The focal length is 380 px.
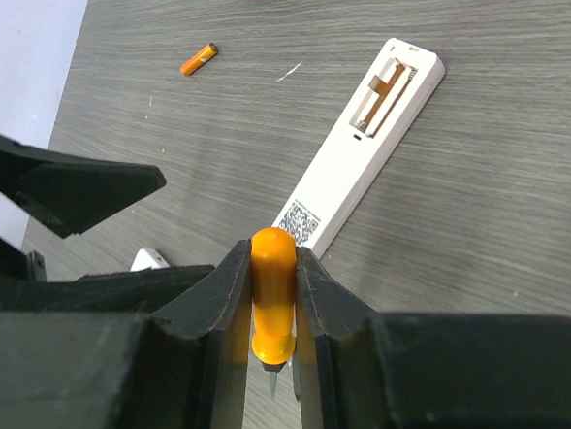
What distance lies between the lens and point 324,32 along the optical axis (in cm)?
27.7

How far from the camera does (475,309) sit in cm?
19.6

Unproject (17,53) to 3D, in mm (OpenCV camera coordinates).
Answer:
(-391, -234, 540)

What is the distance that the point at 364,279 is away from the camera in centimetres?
23.4

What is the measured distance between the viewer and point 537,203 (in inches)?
7.32

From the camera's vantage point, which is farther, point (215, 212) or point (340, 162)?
point (215, 212)

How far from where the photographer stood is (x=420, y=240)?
0.712 feet

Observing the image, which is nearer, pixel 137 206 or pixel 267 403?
pixel 267 403

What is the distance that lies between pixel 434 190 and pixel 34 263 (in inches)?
9.25

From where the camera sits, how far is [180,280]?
0.18 metres

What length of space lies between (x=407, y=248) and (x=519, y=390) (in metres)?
0.20

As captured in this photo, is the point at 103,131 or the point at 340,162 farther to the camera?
the point at 103,131

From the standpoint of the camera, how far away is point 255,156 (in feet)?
0.99

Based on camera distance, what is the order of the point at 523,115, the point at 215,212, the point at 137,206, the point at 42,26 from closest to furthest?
the point at 523,115, the point at 215,212, the point at 137,206, the point at 42,26

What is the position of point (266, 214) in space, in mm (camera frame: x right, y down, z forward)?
(-15, 0, 287)

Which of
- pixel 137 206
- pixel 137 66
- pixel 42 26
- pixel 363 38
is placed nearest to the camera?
pixel 363 38

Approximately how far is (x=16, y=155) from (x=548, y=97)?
0.28 m

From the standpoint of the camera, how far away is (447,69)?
0.22 meters

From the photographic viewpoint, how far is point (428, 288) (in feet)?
0.69

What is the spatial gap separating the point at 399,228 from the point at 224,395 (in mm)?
180

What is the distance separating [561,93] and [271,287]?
17.3 cm

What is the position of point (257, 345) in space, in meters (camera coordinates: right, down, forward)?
(-0.012, 0.056, 0.164)

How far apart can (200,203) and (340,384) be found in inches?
11.81
